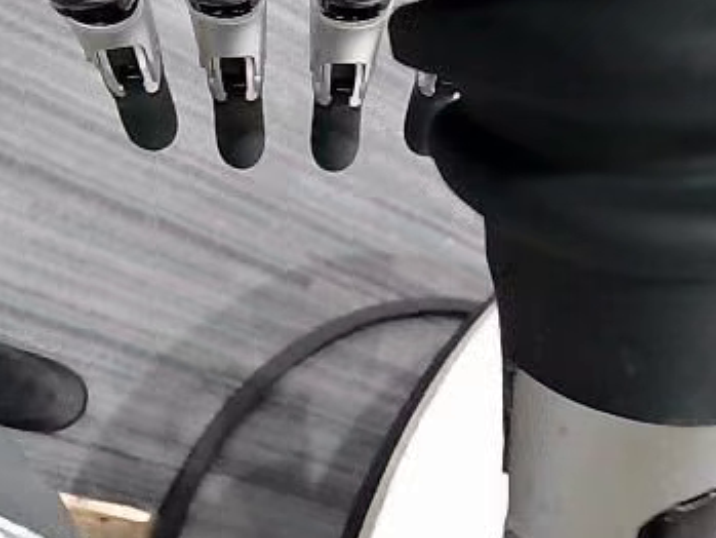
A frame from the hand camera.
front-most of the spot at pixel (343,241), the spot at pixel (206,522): spot at pixel (206,522)
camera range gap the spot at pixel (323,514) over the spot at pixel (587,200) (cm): 57.4
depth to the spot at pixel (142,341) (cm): 59.5
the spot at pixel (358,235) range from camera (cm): 74.1
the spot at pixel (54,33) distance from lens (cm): 62.9
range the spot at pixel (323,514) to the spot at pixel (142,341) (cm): 26.1
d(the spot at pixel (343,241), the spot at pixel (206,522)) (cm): 34.3
